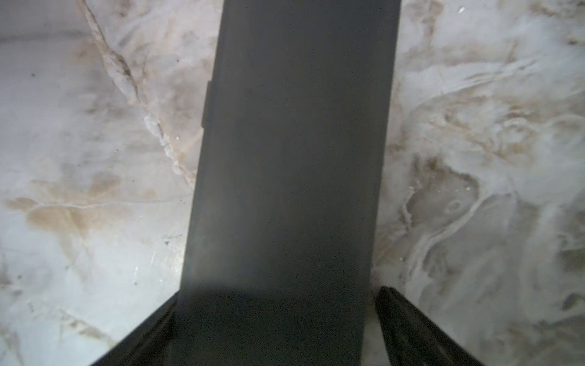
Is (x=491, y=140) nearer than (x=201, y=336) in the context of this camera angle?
No

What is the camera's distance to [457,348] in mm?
62

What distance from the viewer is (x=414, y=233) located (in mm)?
98

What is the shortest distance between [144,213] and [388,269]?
0.401ft

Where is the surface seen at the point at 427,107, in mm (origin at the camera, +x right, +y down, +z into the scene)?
(69, -35, 101)

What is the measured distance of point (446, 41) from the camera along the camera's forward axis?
4.05 inches

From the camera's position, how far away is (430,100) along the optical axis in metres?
0.102

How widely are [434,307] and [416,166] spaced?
0.063 metres

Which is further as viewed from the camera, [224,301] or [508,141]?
[508,141]

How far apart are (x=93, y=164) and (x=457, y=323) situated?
192 millimetres

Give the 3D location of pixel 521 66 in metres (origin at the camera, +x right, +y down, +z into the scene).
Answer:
(0.115, -0.053, 0.101)

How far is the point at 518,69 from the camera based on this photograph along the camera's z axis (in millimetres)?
101

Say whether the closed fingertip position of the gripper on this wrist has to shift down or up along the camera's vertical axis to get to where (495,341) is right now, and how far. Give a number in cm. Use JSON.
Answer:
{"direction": "down", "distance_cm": 1.8}

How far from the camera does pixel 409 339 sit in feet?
0.248

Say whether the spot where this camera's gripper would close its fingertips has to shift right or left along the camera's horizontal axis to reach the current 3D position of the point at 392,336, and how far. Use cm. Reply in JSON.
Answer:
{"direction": "right", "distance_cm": 4.5}

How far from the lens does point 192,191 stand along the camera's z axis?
102 mm

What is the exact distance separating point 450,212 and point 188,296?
120 mm

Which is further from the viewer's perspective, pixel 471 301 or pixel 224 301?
pixel 471 301

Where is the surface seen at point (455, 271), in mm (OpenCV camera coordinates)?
(79, 39, 97)

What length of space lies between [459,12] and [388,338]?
0.152 m

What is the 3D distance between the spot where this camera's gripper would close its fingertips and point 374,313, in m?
0.041

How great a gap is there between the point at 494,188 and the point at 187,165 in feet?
0.494

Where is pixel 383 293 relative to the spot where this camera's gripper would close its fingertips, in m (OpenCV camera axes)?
(0.044, -0.002, 0.001)

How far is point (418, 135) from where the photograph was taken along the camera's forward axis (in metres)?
0.101

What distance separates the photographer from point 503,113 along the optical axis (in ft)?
0.329
